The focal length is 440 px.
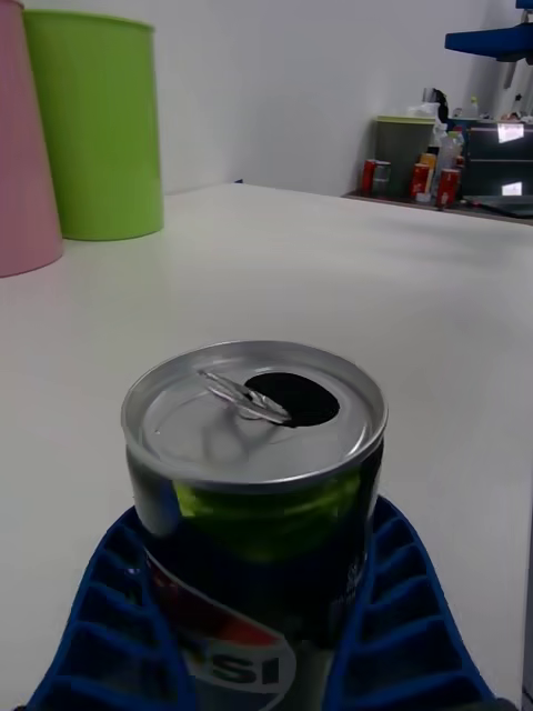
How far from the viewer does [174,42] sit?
26.94 inches

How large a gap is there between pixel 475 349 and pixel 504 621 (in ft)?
0.703

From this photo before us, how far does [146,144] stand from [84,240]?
134 mm

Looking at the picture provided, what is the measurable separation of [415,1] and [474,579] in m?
1.843

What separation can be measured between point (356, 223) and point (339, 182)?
31.65 inches

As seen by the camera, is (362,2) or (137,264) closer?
(137,264)

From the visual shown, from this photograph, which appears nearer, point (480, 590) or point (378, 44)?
point (480, 590)

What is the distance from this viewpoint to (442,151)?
160.8cm

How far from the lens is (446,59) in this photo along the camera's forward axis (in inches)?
75.08

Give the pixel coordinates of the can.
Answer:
(255,467)

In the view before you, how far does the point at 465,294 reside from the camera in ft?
1.386

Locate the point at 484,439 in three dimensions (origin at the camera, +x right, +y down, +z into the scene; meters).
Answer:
(0.121, 0.045, 0.239)

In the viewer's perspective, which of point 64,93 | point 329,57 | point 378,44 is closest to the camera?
point 64,93

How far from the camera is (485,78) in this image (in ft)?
8.749

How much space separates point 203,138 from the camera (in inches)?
31.70

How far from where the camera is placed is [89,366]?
28.8cm

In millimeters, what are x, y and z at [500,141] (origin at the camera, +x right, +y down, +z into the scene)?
(816, -749, 1498)

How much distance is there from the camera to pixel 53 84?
0.431 metres
